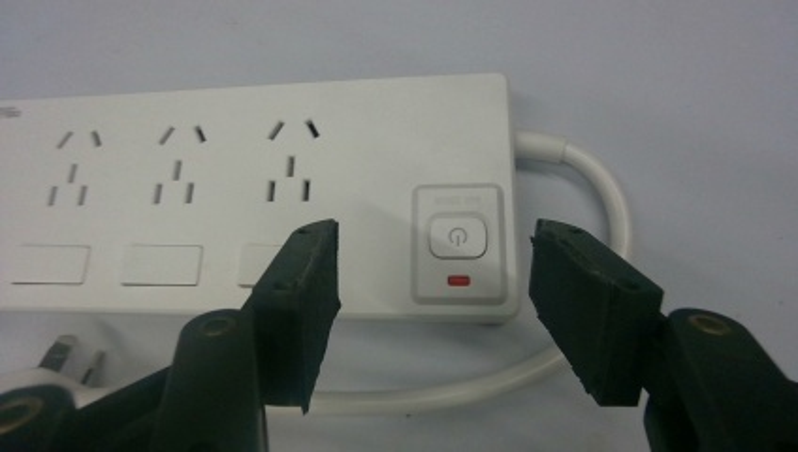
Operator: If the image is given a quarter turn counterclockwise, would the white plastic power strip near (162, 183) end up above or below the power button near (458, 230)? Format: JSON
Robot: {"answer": "below"}
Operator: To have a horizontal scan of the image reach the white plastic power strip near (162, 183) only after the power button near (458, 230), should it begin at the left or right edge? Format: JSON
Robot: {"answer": "right"}
